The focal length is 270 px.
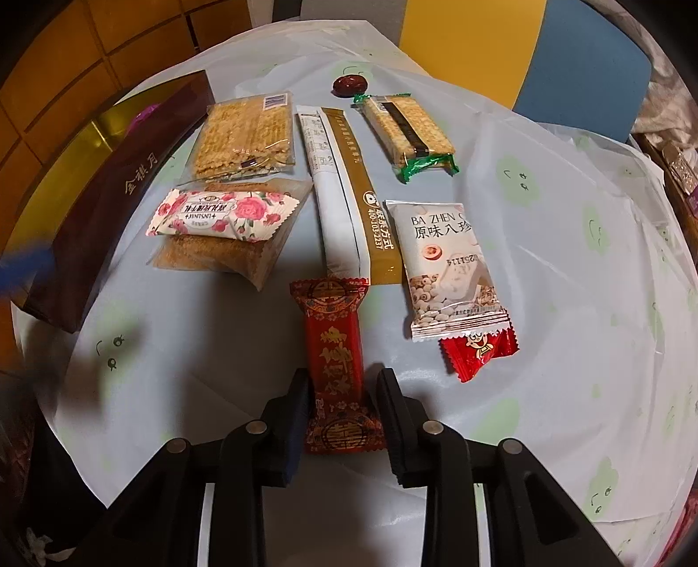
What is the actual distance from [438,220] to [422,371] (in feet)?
0.281

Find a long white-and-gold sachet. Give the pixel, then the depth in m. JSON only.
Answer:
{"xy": [345, 195], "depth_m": 0.151}

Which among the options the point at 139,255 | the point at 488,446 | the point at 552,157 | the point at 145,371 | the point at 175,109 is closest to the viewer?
the point at 488,446

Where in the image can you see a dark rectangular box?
(117, 191)

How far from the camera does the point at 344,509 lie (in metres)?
0.093

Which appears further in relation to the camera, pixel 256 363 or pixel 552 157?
pixel 552 157

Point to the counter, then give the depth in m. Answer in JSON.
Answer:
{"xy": [547, 270], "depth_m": 0.153}

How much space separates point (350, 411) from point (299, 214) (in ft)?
0.381

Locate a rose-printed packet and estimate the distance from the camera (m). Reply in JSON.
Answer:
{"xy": [222, 215], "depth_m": 0.113}

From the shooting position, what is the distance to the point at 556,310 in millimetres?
140

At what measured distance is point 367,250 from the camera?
0.461 feet

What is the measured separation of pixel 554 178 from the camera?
0.645 feet

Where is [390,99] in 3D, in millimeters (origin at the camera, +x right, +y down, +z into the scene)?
(38, -166, 199)

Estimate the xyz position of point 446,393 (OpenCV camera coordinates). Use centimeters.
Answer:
(4.9, 5.4, 11.9)

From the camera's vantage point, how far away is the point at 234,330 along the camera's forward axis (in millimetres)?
129

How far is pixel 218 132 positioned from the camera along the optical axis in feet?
0.550

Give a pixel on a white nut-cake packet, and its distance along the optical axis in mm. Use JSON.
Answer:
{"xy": [446, 265], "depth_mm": 135}

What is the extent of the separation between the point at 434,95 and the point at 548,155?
141 millimetres

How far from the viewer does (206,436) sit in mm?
105

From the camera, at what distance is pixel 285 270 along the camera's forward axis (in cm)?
14.5

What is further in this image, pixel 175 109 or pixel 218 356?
pixel 175 109

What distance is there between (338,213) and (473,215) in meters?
0.093

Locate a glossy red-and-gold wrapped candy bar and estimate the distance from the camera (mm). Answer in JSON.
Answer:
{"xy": [334, 353], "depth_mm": 112}
